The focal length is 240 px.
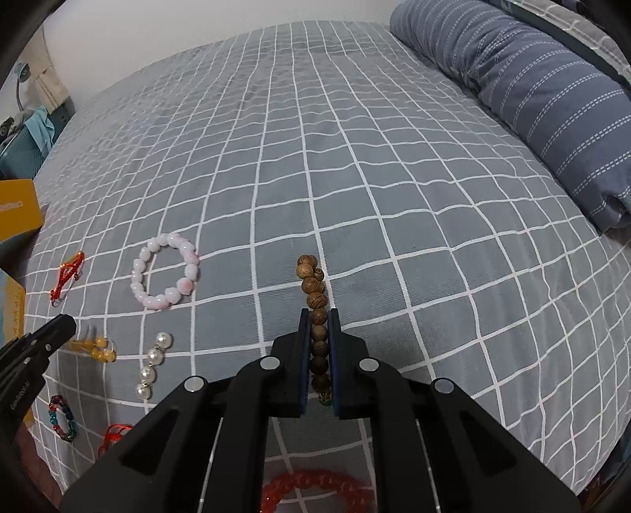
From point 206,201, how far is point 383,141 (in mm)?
197

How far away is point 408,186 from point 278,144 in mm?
151

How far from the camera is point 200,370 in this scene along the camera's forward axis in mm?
128

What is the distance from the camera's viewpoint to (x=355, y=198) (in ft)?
0.631

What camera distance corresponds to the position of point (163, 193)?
0.221 m

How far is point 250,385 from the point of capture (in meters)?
0.061

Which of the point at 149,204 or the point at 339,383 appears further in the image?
the point at 149,204

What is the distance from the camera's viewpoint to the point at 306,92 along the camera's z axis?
34.4 cm

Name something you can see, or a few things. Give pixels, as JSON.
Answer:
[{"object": "brown wooden bead bracelet", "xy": [312, 284]}, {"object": "pale pink bead bracelet", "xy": [168, 276]}]

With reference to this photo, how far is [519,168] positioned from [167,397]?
36.3 centimetres

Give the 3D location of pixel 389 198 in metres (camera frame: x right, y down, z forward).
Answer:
(0.057, -0.048, 0.191)

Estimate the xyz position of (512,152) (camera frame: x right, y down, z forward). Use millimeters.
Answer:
(262, -142, 232)

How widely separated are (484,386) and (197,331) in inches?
7.67

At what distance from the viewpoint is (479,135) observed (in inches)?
10.19

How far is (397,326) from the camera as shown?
14.0 centimetres

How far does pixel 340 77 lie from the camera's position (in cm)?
37.8

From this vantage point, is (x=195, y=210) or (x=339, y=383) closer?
(x=339, y=383)

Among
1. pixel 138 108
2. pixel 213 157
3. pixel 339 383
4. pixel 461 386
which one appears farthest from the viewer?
pixel 138 108
